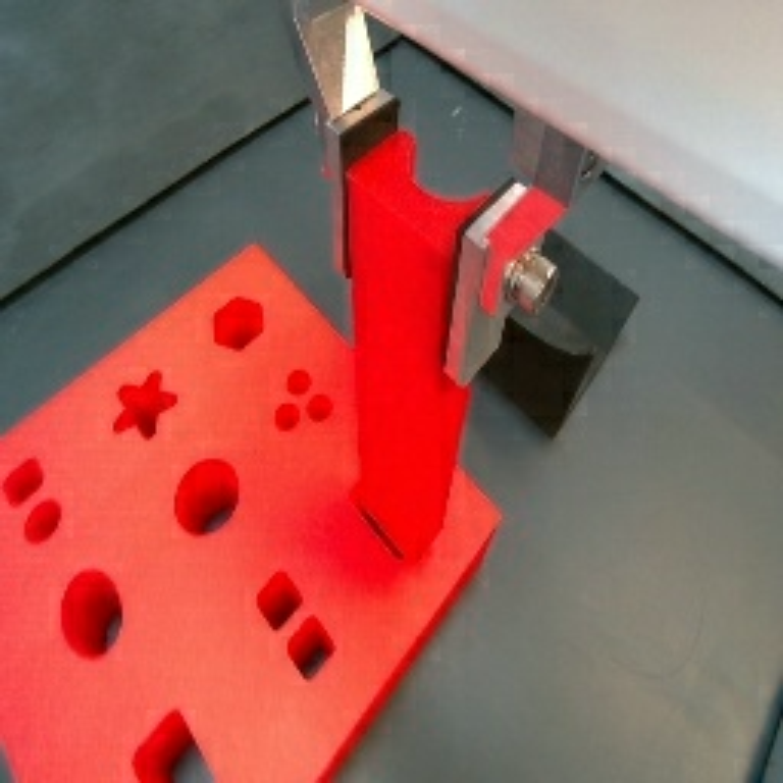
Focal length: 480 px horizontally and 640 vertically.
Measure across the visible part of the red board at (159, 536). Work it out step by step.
True size ≈ 22.9 cm
Opposite edges: (42, 407), (348, 746)
Size in pixels = √((348 - 42)² + (746 - 407)²) = 457 px
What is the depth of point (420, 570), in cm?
25.1
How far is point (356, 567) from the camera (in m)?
0.25
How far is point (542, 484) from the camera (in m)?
0.33
